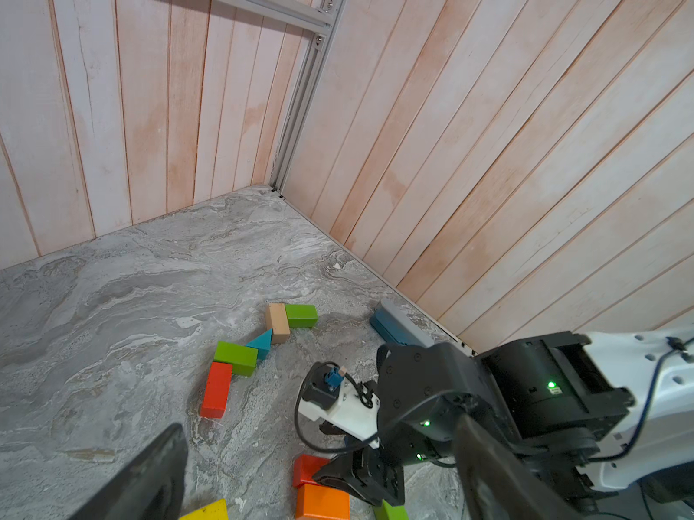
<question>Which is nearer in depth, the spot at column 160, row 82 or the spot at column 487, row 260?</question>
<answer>That's the spot at column 160, row 82.</answer>
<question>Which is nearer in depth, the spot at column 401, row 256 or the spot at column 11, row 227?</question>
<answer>That's the spot at column 11, row 227.</answer>
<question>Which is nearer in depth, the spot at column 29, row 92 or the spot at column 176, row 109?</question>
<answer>That's the spot at column 29, row 92.</answer>
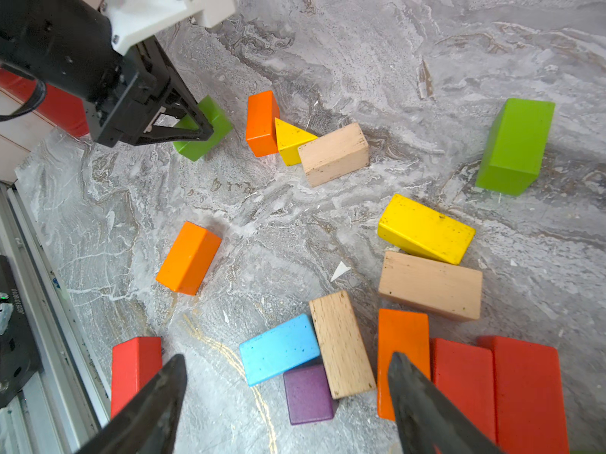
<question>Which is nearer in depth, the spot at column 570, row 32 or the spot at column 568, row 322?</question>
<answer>That's the spot at column 568, row 322.</answer>
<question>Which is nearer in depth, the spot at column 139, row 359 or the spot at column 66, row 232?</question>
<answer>That's the spot at column 139, row 359.</answer>
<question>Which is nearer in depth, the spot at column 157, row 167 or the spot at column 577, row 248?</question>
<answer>That's the spot at column 577, row 248.</answer>
